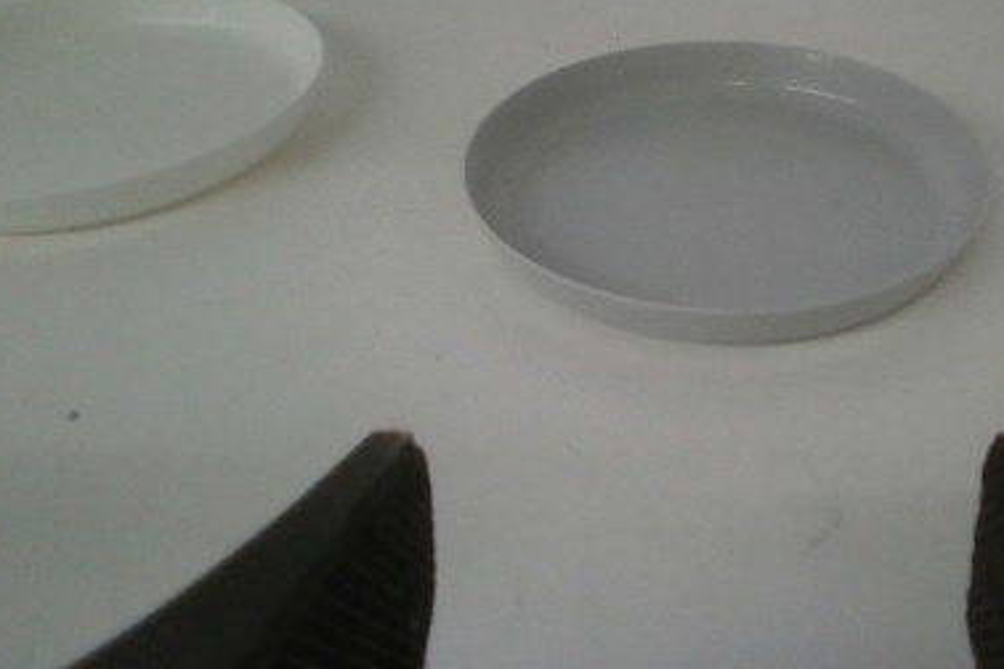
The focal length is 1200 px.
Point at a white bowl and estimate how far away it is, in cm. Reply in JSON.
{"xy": [70, 99], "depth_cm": 50.1}
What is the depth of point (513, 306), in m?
0.390
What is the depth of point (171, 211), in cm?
43.6
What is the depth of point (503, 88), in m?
0.517
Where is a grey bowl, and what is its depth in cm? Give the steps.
Position in the image: (726, 189)
Edge pixels: (468, 192), (989, 192)
Apparent span = 989 - 468 = 521 px
Actual span: about 18.7 cm
Distance from the camera = focal length * actual span / apparent span = 1200 * 18.7 / 521 = 43.1 cm
